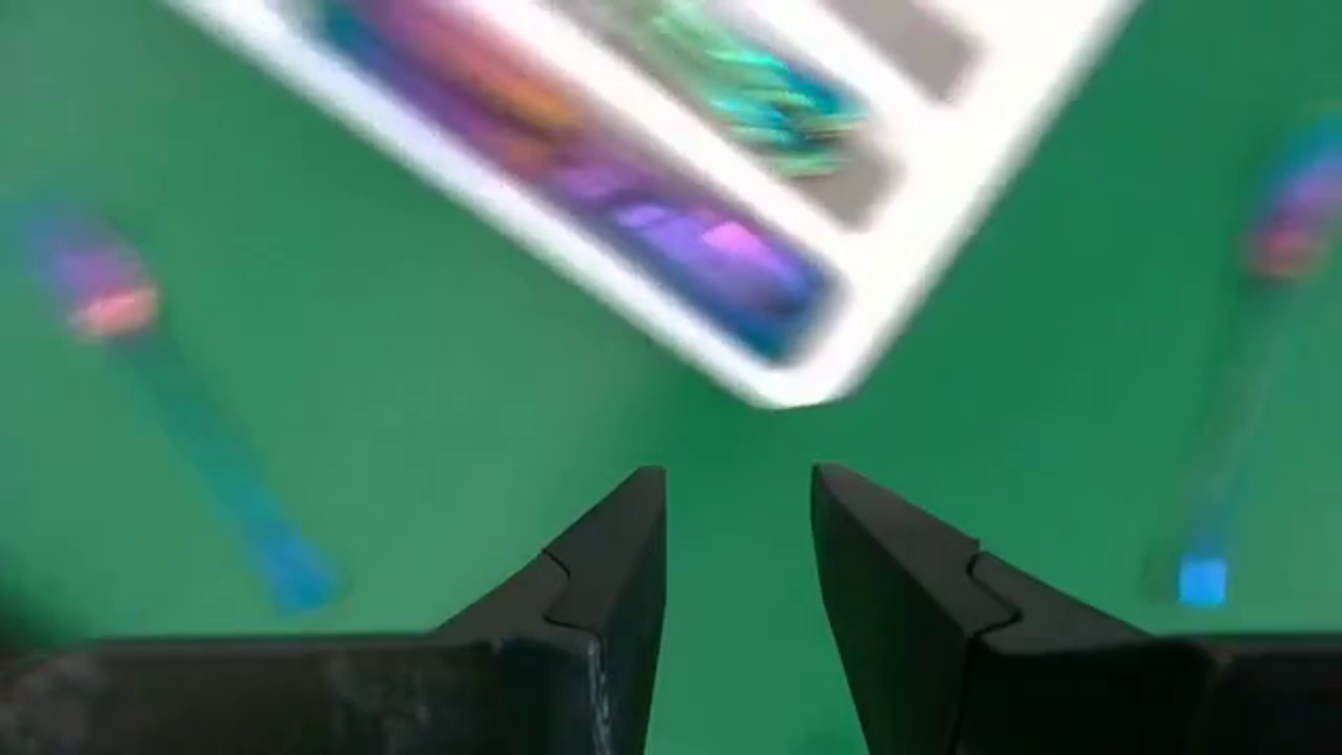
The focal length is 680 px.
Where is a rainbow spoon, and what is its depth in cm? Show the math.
Location: (91, 269)
Endpoints: (55, 209), (296, 609)
Span in pixels = √((296 - 55)² + (609 - 209)²) = 467 px
Physical span ≈ 19.7 cm
Distance from the camera = focal length × physical span / span in pixels = 680 × 19.7 / 467 = 28.7 cm
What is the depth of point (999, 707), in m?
0.06
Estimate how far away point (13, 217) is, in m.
0.28
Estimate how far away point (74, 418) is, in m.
0.28
